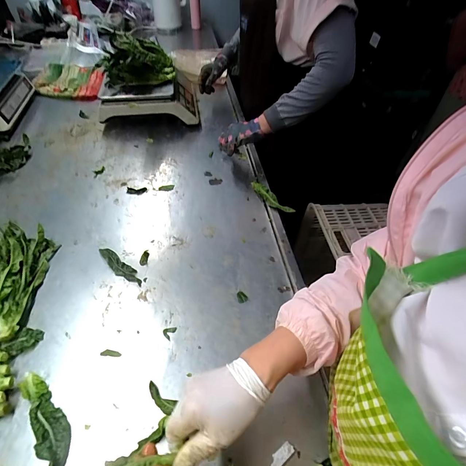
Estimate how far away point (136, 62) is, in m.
0.884
